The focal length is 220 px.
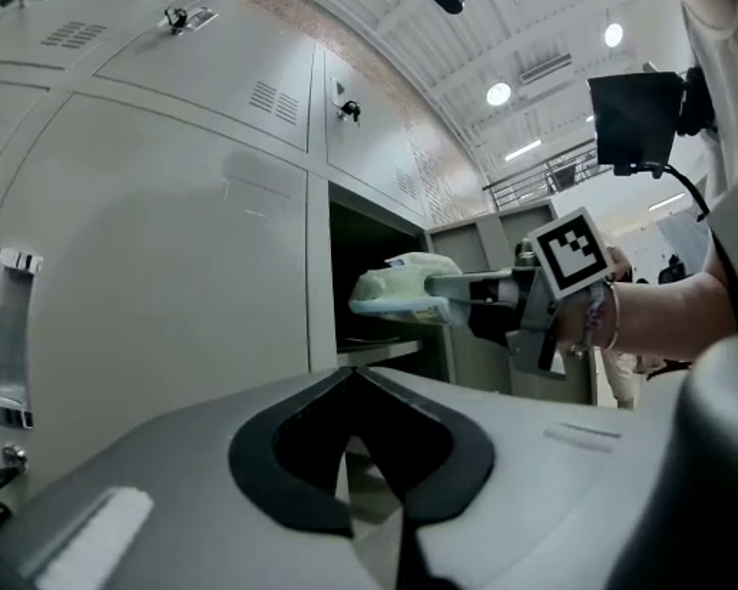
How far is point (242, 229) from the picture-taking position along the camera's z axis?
0.501 ft

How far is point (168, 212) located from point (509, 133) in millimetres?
6003

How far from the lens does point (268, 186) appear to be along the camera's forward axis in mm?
176

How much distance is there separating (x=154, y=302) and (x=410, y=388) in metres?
0.154

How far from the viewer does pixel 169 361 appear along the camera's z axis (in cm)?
10.2

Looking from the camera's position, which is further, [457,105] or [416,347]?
[457,105]

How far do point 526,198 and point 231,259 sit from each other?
5.798m

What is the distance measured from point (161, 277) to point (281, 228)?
0.352 feet

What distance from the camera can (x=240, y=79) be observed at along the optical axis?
6.18 inches

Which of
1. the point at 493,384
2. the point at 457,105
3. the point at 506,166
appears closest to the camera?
the point at 493,384

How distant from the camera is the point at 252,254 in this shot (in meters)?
0.157

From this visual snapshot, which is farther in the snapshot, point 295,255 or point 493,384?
point 493,384

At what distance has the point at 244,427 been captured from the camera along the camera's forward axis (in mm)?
56

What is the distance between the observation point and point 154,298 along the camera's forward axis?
3.91 inches

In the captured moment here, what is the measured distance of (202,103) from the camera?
0.125 m

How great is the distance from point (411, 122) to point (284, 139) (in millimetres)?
2499

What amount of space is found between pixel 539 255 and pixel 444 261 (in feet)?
0.399

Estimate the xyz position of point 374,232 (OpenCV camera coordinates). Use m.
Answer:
(0.011, -0.110, 0.372)

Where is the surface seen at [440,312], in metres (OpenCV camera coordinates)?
(0.079, 0.020, 0.235)

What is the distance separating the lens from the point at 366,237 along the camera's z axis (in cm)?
38.4

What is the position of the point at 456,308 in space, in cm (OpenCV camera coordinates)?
(9.9, 1.7, 24.0)

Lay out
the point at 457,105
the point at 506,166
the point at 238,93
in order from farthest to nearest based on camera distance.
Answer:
the point at 506,166 → the point at 457,105 → the point at 238,93

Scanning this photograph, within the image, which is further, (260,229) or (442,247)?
(442,247)
